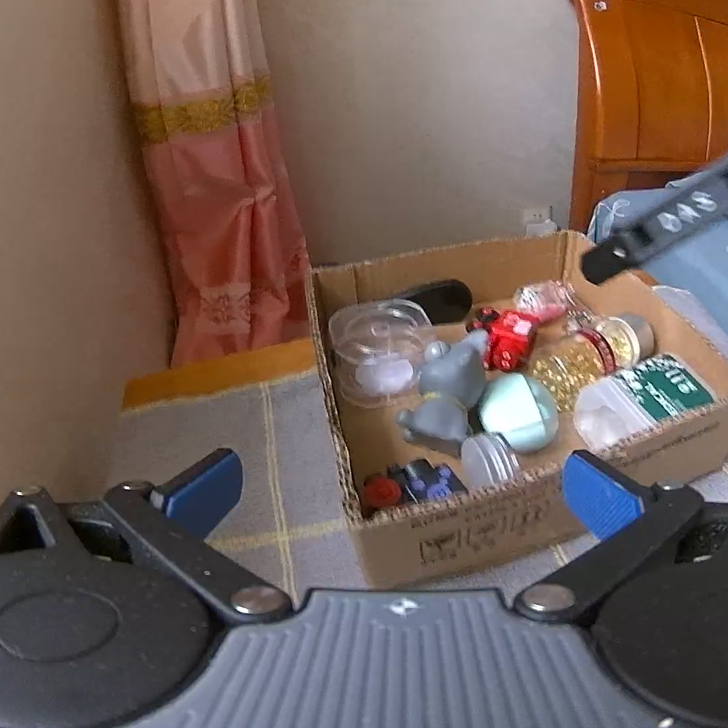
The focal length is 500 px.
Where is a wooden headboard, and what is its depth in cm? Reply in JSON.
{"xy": [680, 80], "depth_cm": 92.6}
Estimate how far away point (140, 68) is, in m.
0.55
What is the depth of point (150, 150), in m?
0.64
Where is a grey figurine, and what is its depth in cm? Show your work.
Location: (450, 374)
Edge pixels: (425, 446), (460, 341)
Size in the image = √((460 − 425)² + (446 − 341)²) = 111 px
Real size ≈ 6.6 cm
Distance = focal length × real size ÷ size in the image = 500 × 6.6 ÷ 111 = 29.7 cm
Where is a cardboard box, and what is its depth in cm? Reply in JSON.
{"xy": [492, 524], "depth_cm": 22.4}
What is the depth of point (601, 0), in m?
0.84
